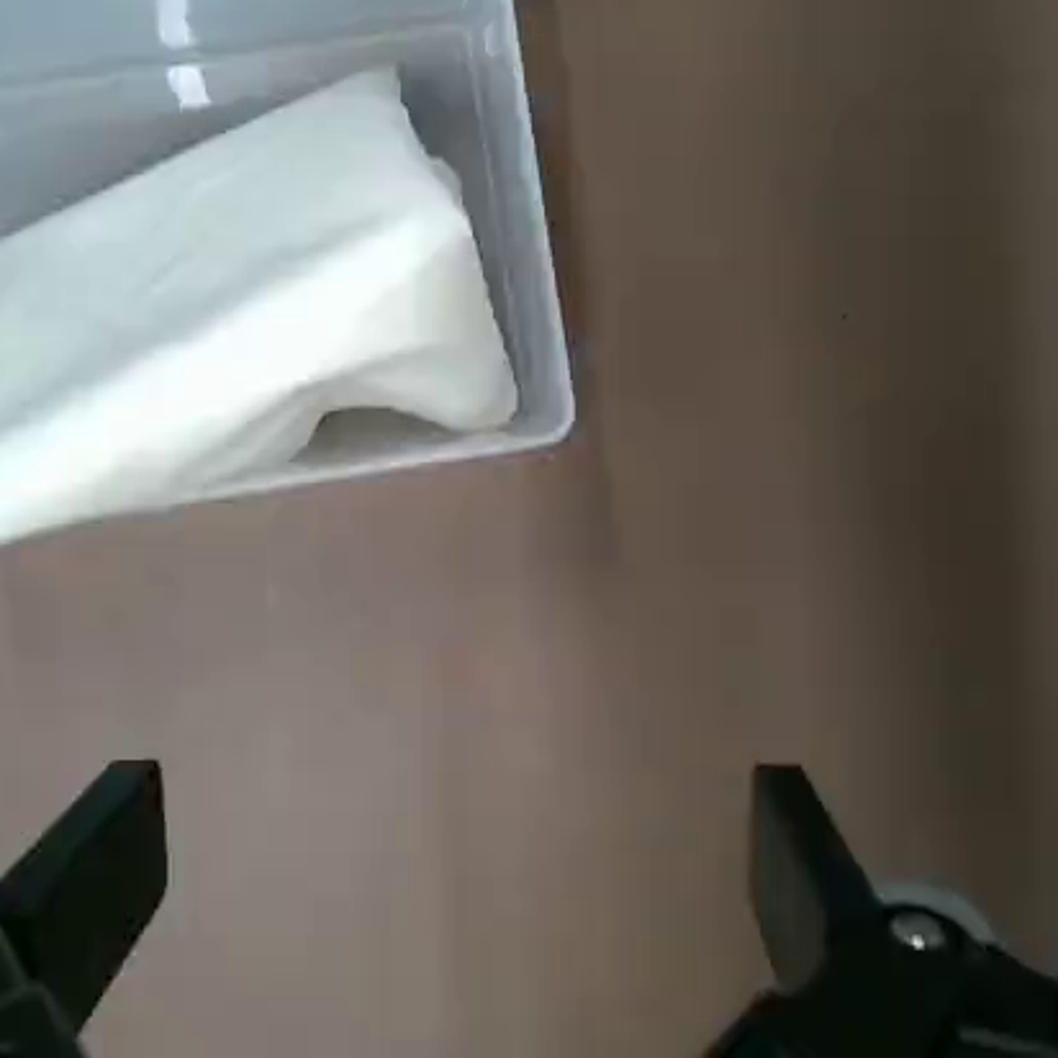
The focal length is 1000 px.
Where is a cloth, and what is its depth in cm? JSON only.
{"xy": [150, 345], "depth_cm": 39.8}
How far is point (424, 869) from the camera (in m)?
0.559
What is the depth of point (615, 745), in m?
0.559
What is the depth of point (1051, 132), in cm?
55.2
